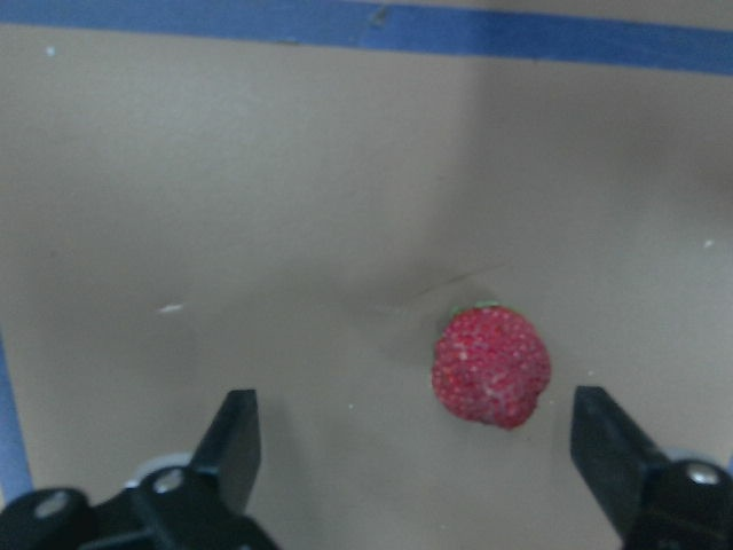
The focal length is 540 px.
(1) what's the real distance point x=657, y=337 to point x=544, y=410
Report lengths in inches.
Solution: It comes to 1.6 inches.
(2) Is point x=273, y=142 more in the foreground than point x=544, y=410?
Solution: yep
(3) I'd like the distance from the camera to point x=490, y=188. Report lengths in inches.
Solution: The camera is 5.5 inches from point x=490, y=188.
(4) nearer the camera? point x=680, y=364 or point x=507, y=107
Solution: Point x=507, y=107 is in front.
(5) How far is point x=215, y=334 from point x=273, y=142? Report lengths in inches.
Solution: I'd say 2.2 inches.
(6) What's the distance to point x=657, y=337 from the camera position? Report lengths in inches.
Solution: Depth: 6.3 inches.
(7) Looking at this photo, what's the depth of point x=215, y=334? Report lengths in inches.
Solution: 5.9 inches from the camera.
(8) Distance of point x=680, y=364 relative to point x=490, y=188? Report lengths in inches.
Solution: Looks like 3.3 inches.
